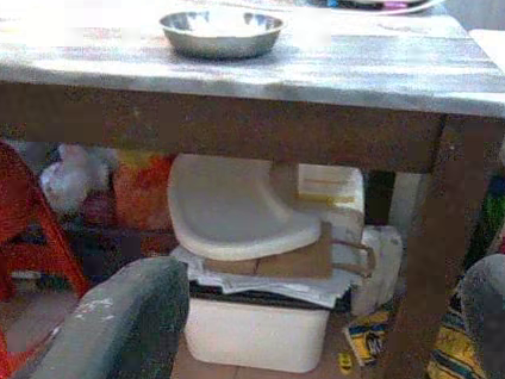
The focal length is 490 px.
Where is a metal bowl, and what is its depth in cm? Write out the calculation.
Position in the image: (195, 41)
Endpoints: (164, 33), (278, 33)
Size in pixels = 278 − 164 = 114 px
Actual size ≈ 11.2 cm
Distance = focal length × actual size ÷ size in pixels = 490 × 11.2 ÷ 114 = 48.1 cm
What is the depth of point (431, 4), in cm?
73.1
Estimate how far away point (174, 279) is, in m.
0.094
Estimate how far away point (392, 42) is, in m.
0.592
